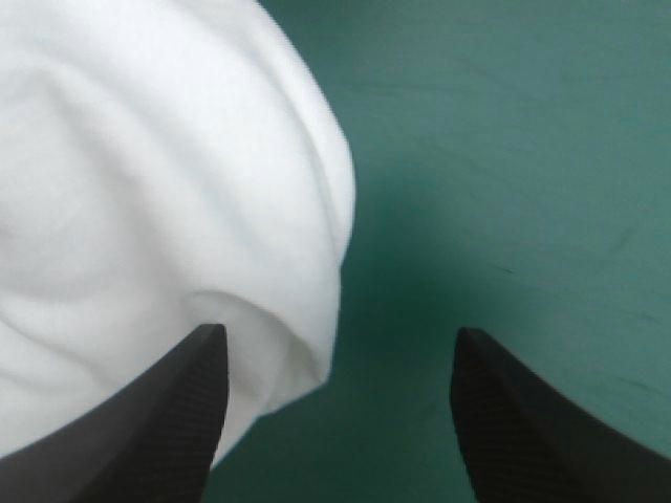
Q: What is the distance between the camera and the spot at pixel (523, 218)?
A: Maybe 16.3 cm.
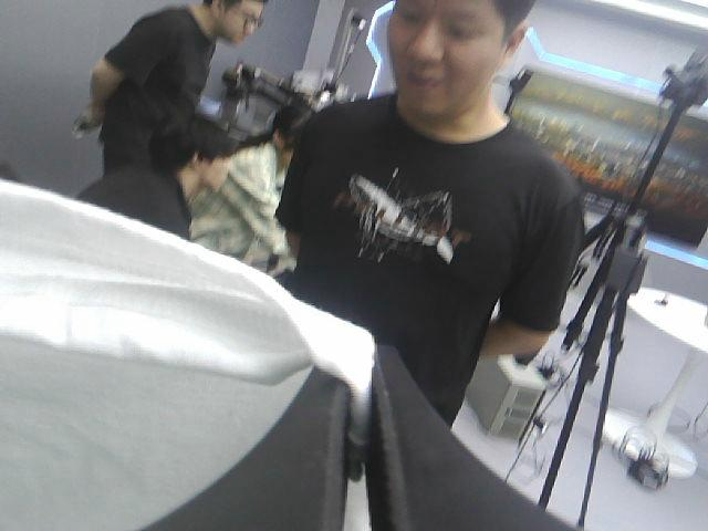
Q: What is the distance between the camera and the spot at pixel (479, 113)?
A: Maybe 71.9 cm.
